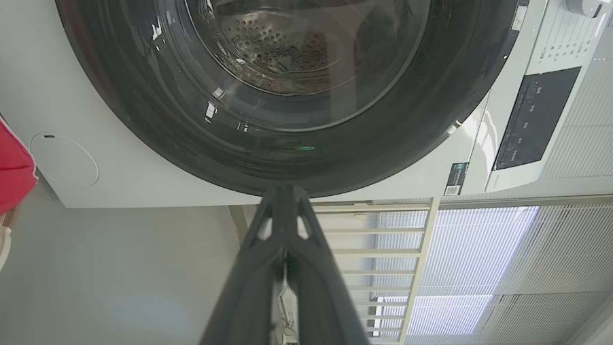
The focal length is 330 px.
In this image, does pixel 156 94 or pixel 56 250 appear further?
pixel 56 250

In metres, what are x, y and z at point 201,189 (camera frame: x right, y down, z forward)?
(-0.162, 0.027, 0.508)

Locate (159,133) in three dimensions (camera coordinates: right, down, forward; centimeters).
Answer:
(-17.7, -4.6, 38.5)

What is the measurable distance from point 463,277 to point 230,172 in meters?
1.71

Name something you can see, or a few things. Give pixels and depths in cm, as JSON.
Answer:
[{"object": "door", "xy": [291, 136], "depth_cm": 41.4}]

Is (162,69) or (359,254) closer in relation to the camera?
(162,69)

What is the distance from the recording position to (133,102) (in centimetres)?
35.8

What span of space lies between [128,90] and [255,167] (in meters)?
0.18

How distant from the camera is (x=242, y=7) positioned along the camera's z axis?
371 mm

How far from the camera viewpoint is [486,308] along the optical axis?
1.92 m

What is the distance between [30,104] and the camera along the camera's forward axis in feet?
1.35

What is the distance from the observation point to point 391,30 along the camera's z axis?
0.35m

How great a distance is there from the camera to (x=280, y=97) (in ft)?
1.39

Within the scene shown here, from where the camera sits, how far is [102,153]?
46.4cm

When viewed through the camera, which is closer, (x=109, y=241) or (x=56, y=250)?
(x=56, y=250)

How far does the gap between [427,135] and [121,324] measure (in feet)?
2.52

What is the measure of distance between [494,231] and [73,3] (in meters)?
1.71

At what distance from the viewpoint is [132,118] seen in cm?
36.9
